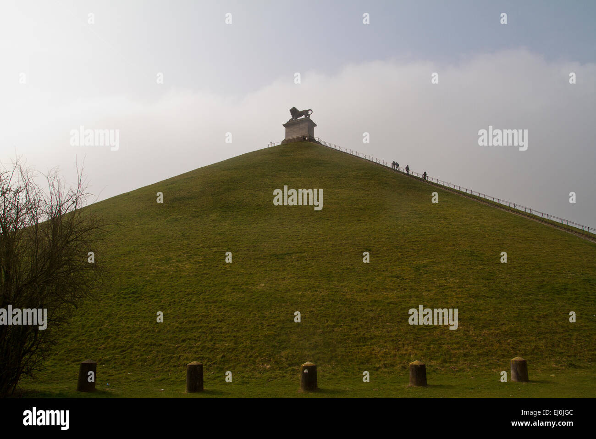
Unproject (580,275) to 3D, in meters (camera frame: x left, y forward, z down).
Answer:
(-21.92, 30.47, 4.36)

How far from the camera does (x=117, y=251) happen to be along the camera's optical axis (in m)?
37.1

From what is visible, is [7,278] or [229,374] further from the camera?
[229,374]

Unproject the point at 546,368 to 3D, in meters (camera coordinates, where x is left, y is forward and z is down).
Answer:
(-12.12, 19.14, 7.23)

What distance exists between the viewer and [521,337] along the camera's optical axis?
22219 millimetres

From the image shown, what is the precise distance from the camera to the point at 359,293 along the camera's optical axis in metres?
27.8

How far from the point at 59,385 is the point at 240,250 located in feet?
65.5

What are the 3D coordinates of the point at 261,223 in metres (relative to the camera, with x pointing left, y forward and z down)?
(4.09, 44.06, 0.49)

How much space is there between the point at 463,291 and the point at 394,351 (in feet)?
30.0

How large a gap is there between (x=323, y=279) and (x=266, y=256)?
7.03 meters

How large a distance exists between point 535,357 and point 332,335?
1061 cm

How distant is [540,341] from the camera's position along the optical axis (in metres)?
21.8

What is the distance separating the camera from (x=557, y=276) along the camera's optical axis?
99.0ft

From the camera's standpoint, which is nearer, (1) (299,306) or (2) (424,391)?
(2) (424,391)

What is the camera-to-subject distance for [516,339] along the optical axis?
2200cm

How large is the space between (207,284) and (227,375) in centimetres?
1194

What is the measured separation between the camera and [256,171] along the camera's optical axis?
64312 millimetres

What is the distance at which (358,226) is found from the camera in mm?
42156

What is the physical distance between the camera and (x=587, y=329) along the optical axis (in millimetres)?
23125

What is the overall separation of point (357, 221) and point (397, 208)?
24.2 ft
